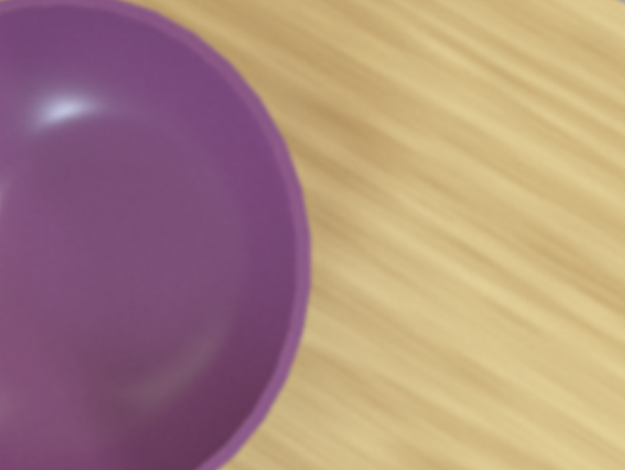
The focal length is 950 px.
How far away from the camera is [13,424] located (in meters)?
0.229

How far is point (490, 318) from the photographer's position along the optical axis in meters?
0.215

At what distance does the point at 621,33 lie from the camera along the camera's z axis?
208mm

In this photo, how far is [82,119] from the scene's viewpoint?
23.3 cm

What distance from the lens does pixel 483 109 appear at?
21.6cm

